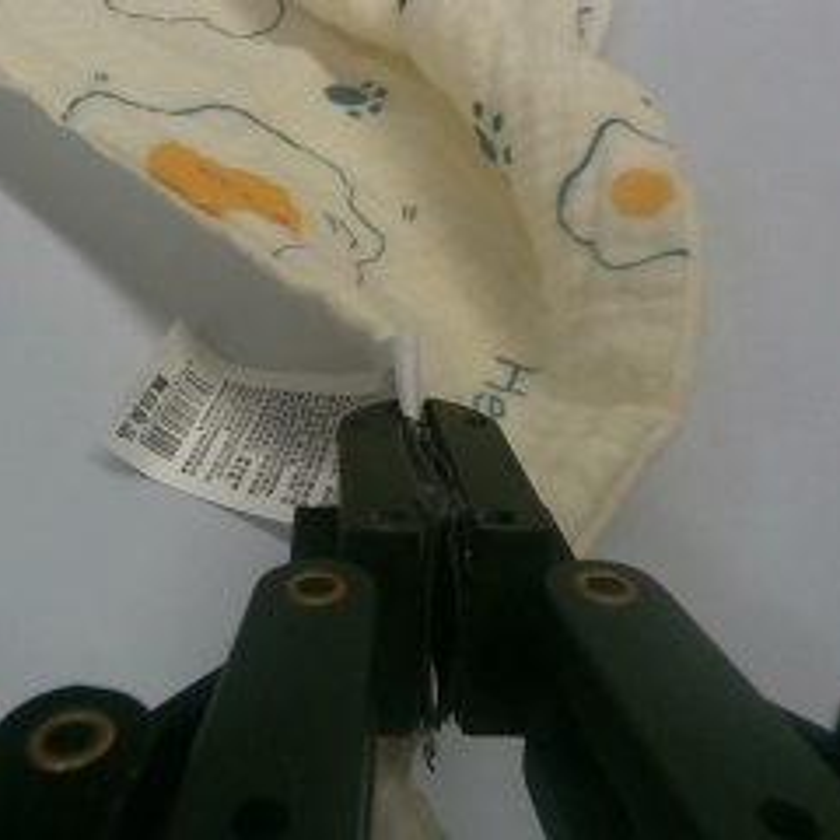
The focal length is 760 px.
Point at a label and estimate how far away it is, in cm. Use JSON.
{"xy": [243, 428], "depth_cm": 14.8}
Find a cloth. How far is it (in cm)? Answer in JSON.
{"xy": [516, 180], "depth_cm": 15.2}
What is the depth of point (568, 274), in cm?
13.7
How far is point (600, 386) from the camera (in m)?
0.131
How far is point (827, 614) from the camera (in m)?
0.127
